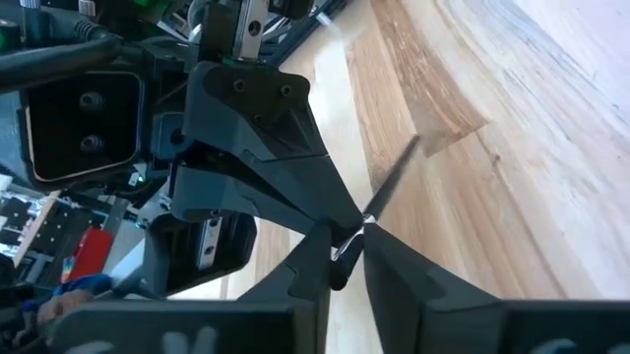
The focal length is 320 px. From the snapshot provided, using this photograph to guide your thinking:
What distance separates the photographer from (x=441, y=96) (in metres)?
0.214

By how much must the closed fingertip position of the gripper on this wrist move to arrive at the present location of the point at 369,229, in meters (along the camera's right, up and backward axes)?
(0.006, 0.003, 0.010)

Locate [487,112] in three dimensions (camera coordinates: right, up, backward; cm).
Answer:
(9.9, 3.8, -18.4)

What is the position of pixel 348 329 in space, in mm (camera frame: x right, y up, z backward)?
(20, -90, -190)

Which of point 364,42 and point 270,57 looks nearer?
point 364,42

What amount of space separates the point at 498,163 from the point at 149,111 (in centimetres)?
17.1

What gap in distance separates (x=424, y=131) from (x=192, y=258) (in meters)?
0.166

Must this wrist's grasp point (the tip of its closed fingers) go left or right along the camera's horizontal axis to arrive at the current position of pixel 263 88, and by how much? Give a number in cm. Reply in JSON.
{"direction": "left", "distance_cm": 3.3}

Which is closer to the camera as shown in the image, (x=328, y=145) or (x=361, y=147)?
(x=361, y=147)

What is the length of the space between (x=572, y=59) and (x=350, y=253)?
0.154 m

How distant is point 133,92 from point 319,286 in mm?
121

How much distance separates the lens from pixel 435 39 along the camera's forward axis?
24.2cm

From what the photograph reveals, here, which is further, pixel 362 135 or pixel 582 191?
pixel 362 135

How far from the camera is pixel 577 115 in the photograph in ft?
0.487

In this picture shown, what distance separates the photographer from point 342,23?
36.9cm

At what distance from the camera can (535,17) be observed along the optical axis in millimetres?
187

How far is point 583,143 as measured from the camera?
142 millimetres

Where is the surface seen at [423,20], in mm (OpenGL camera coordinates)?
(89, 130, -262)

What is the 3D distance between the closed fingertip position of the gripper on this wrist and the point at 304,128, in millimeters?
54

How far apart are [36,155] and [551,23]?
0.256 m

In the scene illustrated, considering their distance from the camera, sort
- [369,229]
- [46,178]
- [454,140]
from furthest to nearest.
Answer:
[454,140] > [46,178] > [369,229]

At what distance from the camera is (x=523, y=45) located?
0.606ft

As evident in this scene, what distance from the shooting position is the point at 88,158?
0.132 m

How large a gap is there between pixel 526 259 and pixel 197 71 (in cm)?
15.8

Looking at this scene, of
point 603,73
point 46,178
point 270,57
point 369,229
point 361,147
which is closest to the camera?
point 369,229

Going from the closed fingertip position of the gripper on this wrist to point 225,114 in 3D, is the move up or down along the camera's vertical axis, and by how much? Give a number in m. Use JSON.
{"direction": "up", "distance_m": 0.043}

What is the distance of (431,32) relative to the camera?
24.8cm
